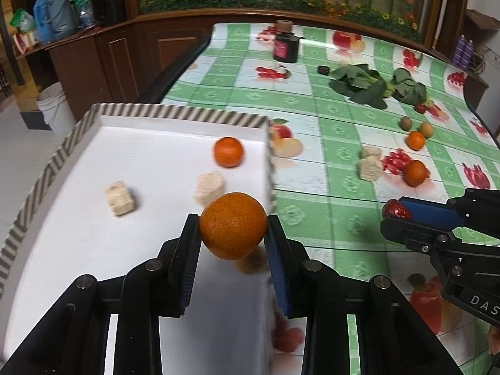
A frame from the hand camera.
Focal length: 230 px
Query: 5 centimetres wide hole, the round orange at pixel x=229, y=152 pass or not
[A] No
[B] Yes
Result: [B] Yes
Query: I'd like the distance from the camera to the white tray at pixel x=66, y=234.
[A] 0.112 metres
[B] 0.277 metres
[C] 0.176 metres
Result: [C] 0.176 metres
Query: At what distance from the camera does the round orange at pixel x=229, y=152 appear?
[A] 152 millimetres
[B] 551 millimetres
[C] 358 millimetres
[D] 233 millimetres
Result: [D] 233 millimetres
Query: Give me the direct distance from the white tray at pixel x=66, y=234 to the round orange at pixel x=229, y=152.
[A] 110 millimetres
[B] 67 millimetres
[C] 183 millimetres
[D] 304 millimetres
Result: [C] 183 millimetres
